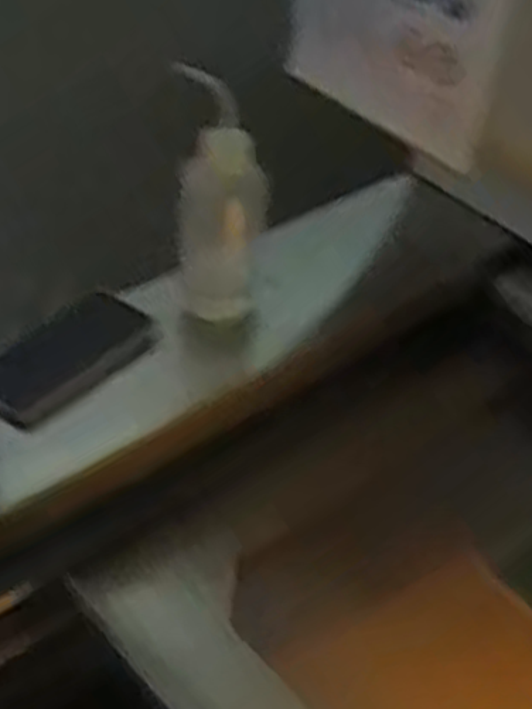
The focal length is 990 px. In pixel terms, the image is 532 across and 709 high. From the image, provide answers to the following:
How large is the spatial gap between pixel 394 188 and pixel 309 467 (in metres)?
0.376

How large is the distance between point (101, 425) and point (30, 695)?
10.22 inches

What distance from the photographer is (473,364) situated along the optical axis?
102.5 centimetres

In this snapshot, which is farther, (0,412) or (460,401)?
(460,401)

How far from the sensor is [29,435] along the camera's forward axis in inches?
31.60

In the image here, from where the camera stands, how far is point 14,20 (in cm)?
66.9

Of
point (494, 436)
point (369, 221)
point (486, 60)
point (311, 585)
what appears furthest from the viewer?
point (369, 221)

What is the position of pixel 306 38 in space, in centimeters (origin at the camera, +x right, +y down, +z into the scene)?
(3.5, -26.8, 86.9)

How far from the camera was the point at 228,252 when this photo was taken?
907 millimetres

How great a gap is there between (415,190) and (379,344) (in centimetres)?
19.8

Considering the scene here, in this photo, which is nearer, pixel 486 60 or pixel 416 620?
pixel 486 60

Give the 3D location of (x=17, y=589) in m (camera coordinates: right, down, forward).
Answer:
(-0.202, 0.191, 0.796)

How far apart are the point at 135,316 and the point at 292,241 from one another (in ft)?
0.921

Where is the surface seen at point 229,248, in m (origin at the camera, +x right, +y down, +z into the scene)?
(-0.032, -0.095, 0.908)

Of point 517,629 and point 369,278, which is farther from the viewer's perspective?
point 369,278

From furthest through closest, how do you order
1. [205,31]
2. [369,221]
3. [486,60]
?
1. [369,221]
2. [205,31]
3. [486,60]

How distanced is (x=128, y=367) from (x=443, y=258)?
387 millimetres

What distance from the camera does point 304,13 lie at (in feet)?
2.785

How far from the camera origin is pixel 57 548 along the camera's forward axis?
2.599 feet

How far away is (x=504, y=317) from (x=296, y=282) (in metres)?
0.247

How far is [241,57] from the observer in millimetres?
1135

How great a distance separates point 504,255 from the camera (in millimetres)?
1014

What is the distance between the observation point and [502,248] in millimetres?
1014
